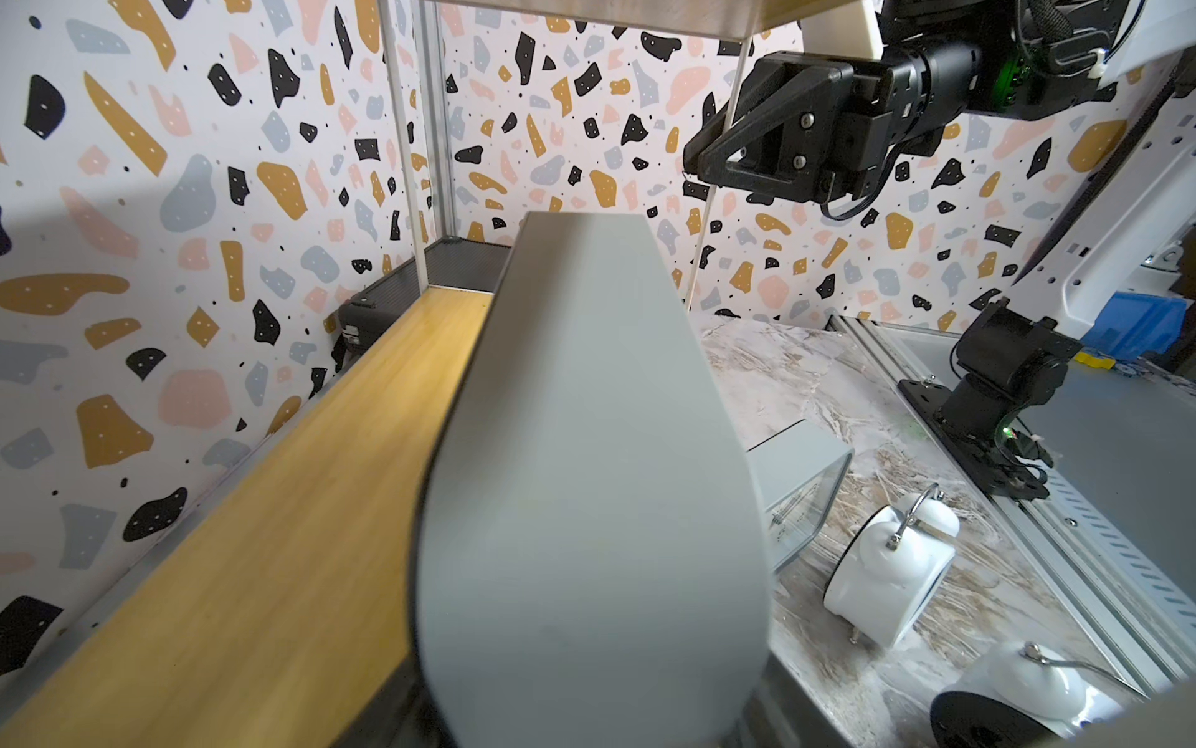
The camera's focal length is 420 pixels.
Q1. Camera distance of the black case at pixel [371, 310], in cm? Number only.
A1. 49

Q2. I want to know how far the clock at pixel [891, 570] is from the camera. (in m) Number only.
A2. 0.26

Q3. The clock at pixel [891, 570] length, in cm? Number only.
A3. 10

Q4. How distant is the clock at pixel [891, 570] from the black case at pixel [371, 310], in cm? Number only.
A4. 54

